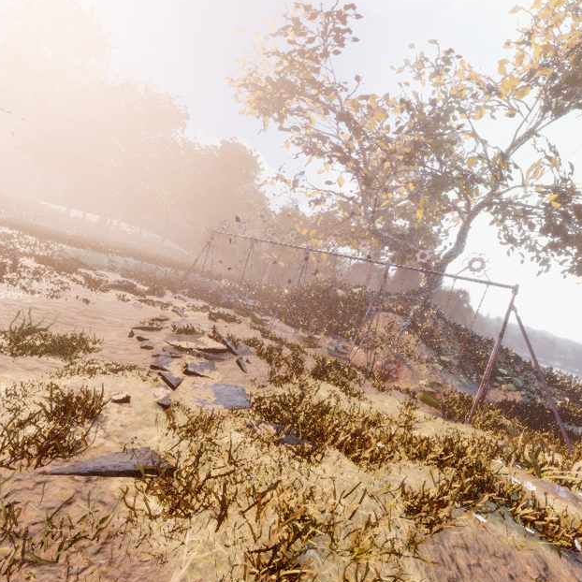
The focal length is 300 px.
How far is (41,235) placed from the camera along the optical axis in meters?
27.6

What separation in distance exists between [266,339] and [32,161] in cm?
6877

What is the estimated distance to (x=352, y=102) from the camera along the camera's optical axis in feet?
82.0

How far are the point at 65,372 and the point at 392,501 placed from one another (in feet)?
24.6

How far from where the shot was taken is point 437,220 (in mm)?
37588

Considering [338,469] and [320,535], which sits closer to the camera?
[320,535]

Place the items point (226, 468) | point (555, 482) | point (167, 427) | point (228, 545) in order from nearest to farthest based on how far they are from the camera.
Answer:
point (228, 545) → point (226, 468) → point (167, 427) → point (555, 482)

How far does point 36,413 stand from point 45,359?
3.26 metres

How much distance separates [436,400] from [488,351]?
46.9 feet

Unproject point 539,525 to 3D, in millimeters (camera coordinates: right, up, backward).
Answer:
(4758, -4492, -5690)

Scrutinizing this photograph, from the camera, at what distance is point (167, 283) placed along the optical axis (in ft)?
91.9

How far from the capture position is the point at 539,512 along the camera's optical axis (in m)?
5.51

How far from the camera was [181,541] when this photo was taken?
3.38 m

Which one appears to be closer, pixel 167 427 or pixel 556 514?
pixel 167 427

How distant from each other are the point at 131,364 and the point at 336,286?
2121 centimetres

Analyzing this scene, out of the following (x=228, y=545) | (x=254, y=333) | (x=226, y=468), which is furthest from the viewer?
(x=254, y=333)

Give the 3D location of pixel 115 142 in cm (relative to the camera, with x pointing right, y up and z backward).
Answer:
(-3603, 3043, -6181)

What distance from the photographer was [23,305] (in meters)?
10.2

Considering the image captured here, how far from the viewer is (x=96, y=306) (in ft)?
42.2

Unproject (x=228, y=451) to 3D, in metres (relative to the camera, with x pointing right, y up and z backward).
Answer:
(-1.06, -2.74, -5.08)

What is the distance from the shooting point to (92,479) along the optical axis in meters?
4.19

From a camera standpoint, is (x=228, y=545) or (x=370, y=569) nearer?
(x=228, y=545)

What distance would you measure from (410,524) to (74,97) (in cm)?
7565
